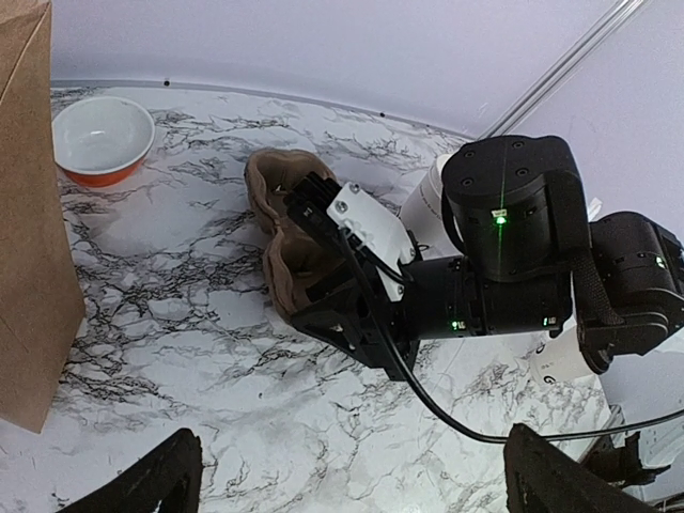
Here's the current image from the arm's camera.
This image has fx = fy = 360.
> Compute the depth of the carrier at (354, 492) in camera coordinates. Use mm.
approximately 298 millimeters
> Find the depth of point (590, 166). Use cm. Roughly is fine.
approximately 66 centimeters
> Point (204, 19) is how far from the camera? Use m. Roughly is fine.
approximately 0.39 meters
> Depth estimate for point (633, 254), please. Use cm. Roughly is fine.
approximately 16 centimeters
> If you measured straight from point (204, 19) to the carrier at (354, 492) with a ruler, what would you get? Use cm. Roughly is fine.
approximately 59 centimeters
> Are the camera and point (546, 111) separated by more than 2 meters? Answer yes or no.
no
